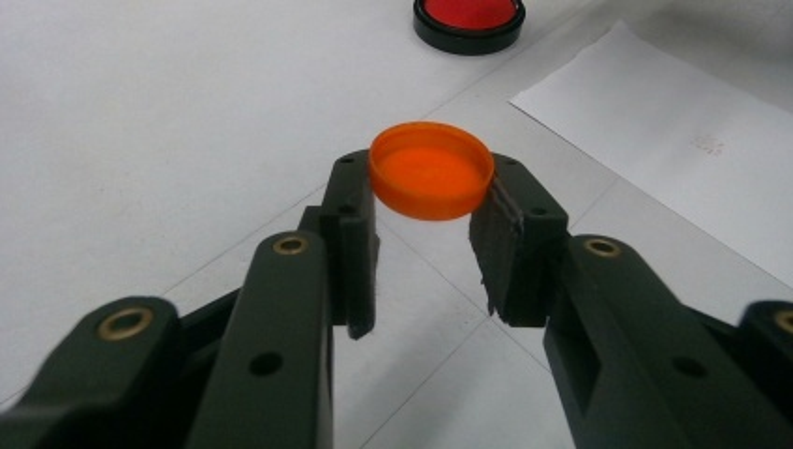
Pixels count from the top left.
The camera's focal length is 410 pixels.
### To blur out the part of the paper at column 687, row 135 for privacy, which half of the image should I blur, left or right?
right

### Should someone behind the camera, looking the same way, grab the paper at column 687, row 135 with their right or left hand if they want to reach across their body?
left

